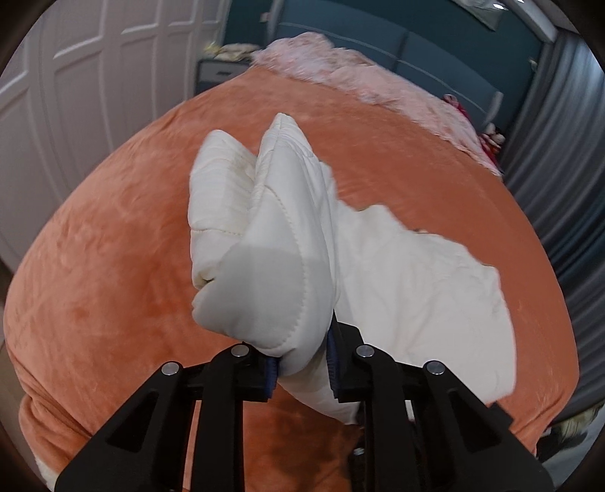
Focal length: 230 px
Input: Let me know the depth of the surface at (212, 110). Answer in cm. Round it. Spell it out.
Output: Fifty-three centimetres.
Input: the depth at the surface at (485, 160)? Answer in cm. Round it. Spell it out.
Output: One hundred nine centimetres.
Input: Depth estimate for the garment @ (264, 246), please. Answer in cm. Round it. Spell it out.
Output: Nine centimetres.
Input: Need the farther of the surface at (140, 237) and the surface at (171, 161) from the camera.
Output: The surface at (171, 161).
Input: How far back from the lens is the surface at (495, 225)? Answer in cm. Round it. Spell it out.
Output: Fifty-nine centimetres.
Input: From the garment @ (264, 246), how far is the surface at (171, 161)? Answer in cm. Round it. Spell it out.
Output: Thirty-nine centimetres.
